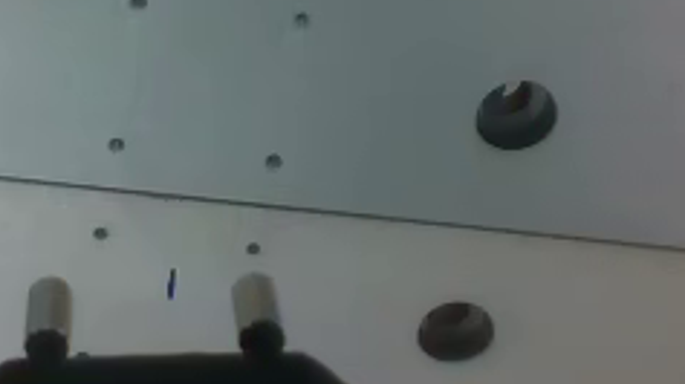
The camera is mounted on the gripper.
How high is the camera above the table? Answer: It's 33.5 cm up.
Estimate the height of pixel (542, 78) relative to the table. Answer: It's 0.0 cm up.
